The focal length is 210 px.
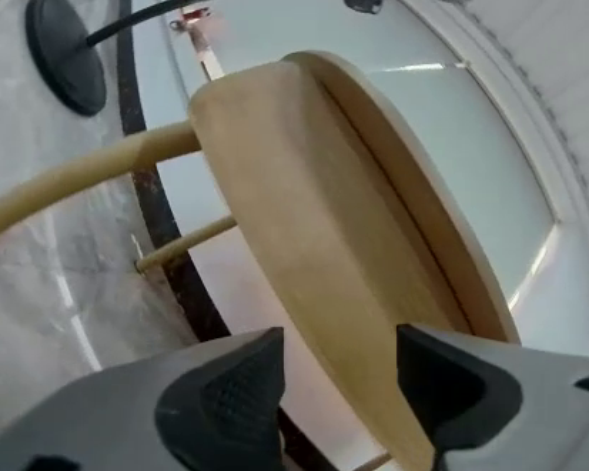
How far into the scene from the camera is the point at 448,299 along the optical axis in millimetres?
142

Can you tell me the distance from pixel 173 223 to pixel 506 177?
2.03 meters

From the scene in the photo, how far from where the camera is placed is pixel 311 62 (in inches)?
6.45

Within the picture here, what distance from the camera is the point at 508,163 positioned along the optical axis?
1.11 meters

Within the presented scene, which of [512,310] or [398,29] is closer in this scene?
[512,310]

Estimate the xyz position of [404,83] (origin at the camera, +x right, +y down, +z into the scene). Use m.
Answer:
(0.688, -1.017, 1.099)

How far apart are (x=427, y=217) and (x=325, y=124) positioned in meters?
0.11

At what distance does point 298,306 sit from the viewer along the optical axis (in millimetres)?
137

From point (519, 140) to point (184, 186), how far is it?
246.4cm

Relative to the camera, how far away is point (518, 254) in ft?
3.24

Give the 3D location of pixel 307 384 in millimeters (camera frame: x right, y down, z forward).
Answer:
(24, 483, 629)

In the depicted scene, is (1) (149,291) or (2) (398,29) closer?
(1) (149,291)

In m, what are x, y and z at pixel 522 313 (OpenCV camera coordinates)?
(1.335, 0.515, 0.816)

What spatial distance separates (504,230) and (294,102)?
1605 mm

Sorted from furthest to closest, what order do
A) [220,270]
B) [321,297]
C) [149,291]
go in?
[220,270]
[149,291]
[321,297]

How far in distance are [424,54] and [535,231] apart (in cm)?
174.5

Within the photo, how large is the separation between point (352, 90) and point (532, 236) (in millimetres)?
1970

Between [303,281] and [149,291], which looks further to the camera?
[149,291]

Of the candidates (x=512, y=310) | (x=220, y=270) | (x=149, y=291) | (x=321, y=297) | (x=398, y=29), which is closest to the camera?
(x=321, y=297)

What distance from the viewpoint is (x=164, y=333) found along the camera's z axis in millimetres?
494

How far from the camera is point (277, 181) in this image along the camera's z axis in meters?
0.15

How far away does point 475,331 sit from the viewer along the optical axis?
0.434ft

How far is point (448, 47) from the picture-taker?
1.28 m
